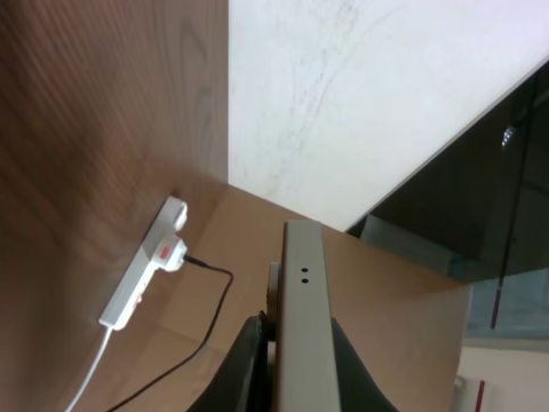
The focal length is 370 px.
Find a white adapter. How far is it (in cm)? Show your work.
Pixel: (161, 251)
Opposite edges: (119, 329), (187, 207)
Apparent size = √((187 − 119)² + (329 − 207)²) = 140 px
Actual size ≈ 20.6 cm
Distance from the camera = focal length × actual size ÷ apparent size = 370 × 20.6 ÷ 140 = 54.4 cm
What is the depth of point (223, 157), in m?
0.85
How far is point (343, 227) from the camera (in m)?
1.02
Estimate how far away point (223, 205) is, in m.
1.02
